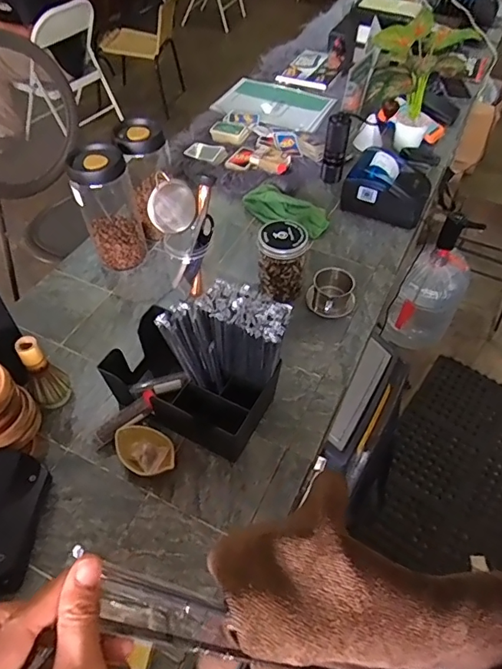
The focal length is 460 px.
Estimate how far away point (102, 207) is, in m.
0.84
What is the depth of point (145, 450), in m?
0.65
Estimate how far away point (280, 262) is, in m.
0.82
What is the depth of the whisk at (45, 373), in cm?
70.9
